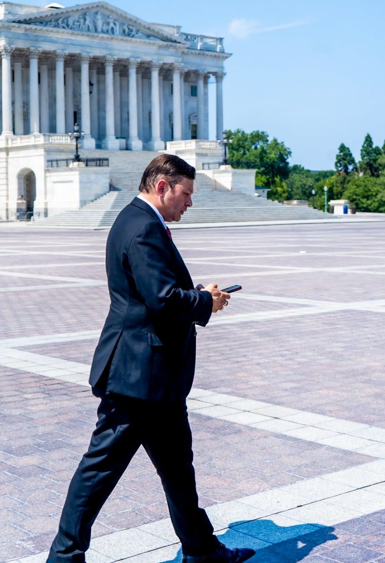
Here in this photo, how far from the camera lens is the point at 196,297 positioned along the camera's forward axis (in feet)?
13.3

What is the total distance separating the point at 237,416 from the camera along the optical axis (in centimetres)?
714

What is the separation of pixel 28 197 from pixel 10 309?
57320 mm

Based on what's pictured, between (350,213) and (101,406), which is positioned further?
(350,213)

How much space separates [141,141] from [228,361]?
230 ft

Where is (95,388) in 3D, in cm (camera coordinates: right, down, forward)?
(-46, 50, 412)

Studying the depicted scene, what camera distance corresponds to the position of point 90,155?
6875cm

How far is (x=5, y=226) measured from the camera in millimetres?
56281

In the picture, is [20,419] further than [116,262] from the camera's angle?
Yes

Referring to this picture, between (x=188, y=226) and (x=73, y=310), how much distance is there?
33.6 meters

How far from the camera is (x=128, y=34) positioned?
75812 mm

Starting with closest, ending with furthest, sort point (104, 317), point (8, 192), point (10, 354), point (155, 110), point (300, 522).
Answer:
point (300, 522), point (10, 354), point (104, 317), point (8, 192), point (155, 110)

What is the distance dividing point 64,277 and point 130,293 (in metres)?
15.0

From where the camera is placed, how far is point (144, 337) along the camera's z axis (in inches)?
158

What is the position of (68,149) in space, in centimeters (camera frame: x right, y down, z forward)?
(-901, -962, 6406)

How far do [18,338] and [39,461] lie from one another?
16.5ft

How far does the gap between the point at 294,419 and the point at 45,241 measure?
2912 centimetres

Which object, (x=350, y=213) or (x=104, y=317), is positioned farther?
(x=350, y=213)

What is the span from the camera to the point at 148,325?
402 cm

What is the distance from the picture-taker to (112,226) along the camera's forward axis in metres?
4.30

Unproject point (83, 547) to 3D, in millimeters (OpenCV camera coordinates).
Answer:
(-509, 1241, 4098)

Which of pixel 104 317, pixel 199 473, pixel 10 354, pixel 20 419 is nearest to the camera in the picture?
pixel 199 473

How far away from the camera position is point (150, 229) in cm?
399
